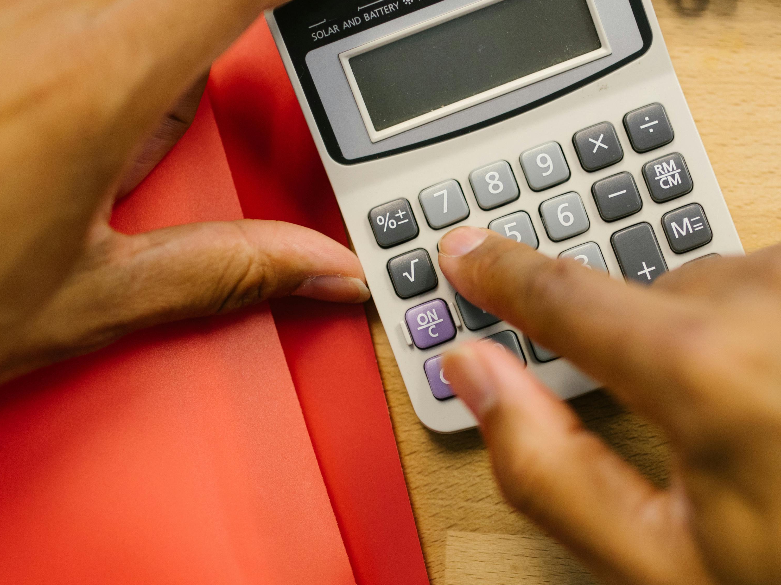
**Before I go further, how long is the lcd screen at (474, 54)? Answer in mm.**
around 58 millimetres

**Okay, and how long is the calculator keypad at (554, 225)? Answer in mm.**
around 74 millimetres

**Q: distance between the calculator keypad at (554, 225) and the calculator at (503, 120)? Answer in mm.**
around 28 millimetres

